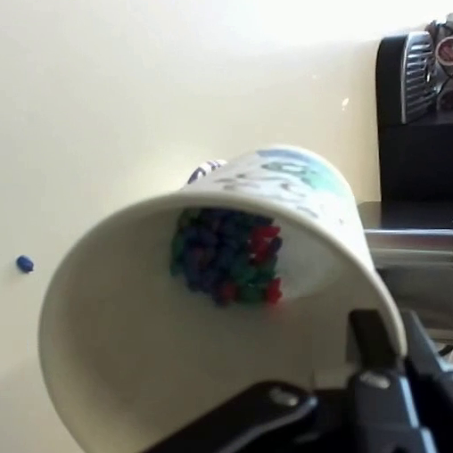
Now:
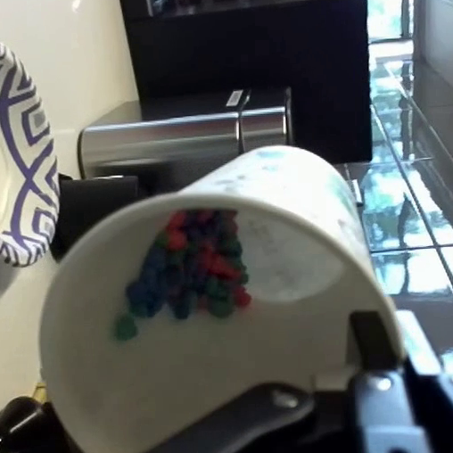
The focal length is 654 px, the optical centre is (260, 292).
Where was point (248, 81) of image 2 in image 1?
out of view
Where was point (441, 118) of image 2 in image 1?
out of view
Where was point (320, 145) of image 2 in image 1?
out of view
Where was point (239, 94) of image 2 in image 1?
out of view
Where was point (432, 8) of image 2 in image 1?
out of view
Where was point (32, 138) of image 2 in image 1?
hidden
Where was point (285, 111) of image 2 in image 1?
out of view
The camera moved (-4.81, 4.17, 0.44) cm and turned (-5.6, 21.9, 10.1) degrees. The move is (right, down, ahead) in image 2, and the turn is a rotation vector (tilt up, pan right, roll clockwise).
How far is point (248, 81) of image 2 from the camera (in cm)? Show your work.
Match in image 1: out of view, so can't triangulate
Depth ~ 85.4 cm
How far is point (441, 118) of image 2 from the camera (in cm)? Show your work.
Match in image 1: out of view, so can't triangulate
Depth ~ 142.7 cm
